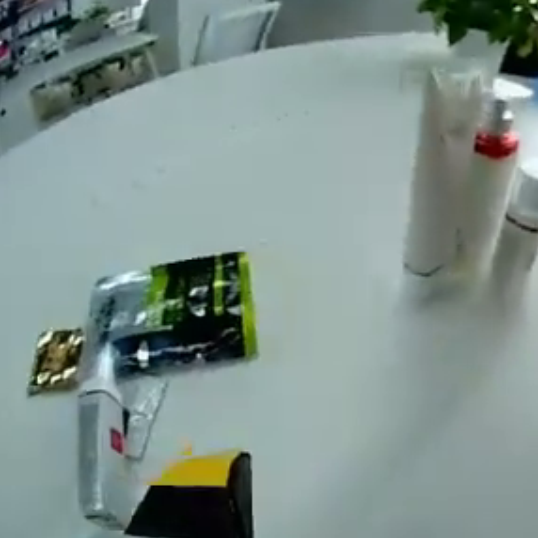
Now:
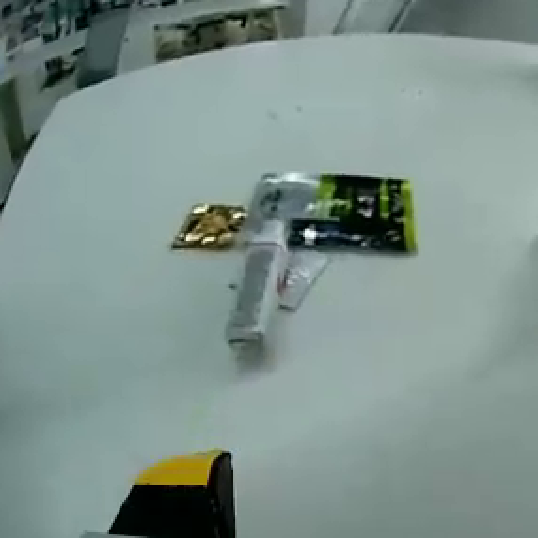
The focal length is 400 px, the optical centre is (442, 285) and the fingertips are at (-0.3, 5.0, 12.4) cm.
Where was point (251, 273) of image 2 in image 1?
[83, 434]
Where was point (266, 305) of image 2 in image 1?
[101, 474]
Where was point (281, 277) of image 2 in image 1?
[117, 426]
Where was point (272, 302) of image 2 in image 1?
[108, 466]
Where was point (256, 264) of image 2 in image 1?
[86, 422]
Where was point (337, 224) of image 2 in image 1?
[170, 335]
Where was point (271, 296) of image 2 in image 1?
[106, 459]
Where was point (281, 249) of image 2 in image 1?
[107, 394]
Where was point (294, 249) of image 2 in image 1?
[130, 377]
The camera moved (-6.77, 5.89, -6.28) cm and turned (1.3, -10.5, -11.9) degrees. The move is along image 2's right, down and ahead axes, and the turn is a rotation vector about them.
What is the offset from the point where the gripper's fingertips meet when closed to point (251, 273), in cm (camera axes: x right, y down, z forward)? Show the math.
In image 1: (83, 434)
Lens distortion: too large to triangulate
Estimated depth ≈ 25.0 cm
Right of the camera ≈ -13.1 cm
Down from the camera ≈ -0.8 cm
From the fingertips = (right, down, depth) - fingertips = (-13.1, -0.8, 25.0) - (-0.3, 5.0, 12.4) = (-12.8, -5.8, 12.6) cm
If I closed now, would that point be between the fingertips? no
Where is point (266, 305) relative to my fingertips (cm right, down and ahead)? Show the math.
In image 1: (101, 474)
Lens distortion: too large to triangulate
Estimated depth ≈ 23.9 cm
Right of the camera ≈ -11.4 cm
Down from the camera ≈ 1.3 cm
From the fingertips = (right, down, depth) - fingertips = (-11.4, 1.3, 23.9) - (-0.3, 5.0, 12.4) = (-11.1, -3.7, 11.5) cm
If I closed now, would that point be between the fingertips? no
